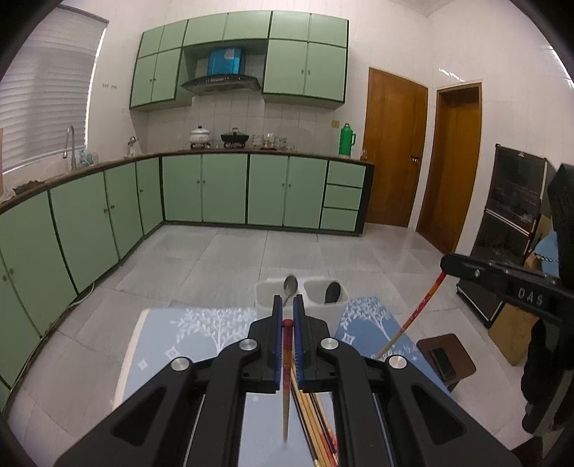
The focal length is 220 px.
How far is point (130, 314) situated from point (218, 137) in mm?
2117

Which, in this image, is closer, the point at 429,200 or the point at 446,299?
the point at 446,299

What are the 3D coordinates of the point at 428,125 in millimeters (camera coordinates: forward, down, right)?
(2158, -1568, 1879)

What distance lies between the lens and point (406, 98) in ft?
6.716

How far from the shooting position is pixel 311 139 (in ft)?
7.665

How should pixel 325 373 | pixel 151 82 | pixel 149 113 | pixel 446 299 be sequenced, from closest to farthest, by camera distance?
pixel 325 373
pixel 446 299
pixel 151 82
pixel 149 113

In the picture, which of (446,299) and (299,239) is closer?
(446,299)

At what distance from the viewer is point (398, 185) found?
2.572 m

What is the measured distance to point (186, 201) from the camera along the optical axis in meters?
2.082

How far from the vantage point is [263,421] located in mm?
247

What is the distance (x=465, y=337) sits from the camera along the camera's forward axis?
0.978 m

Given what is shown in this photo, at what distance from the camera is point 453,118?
1.818m

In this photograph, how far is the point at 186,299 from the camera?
1.201 meters

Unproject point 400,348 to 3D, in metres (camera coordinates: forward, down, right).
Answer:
(0.382, 0.220, 0.239)

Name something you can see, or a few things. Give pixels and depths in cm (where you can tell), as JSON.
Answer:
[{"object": "red-topped chopstick", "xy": [286, 374]}, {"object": "metal spoon", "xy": [290, 286], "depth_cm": 36.7}, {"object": "white two-compartment holder", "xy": [323, 305], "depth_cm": 32.8}, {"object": "black rack", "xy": [509, 230]}, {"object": "blue tree-patterned tablecloth", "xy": [201, 334], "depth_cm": 38.8}]

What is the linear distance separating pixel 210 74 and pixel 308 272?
2220 mm

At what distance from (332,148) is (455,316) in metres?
2.146

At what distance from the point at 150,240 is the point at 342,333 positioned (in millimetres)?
1999
